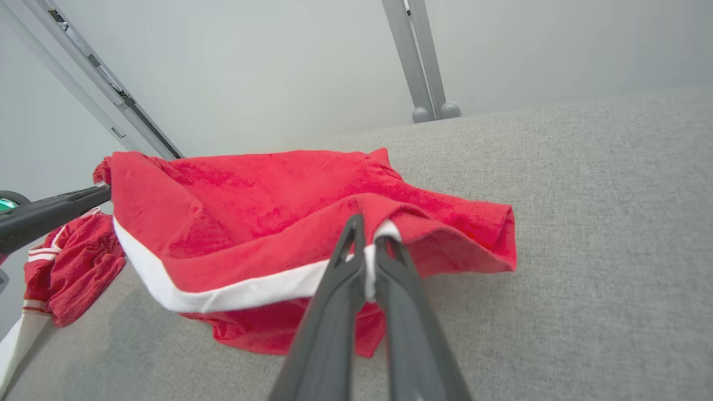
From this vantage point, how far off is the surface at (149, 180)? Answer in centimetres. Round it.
22 cm

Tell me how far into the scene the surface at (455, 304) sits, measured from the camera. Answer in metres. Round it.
0.19 m

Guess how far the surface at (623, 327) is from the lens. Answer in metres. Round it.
0.14 m

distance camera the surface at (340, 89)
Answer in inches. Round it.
29 in

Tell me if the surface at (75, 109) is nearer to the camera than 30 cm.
no

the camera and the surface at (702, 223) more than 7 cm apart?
yes

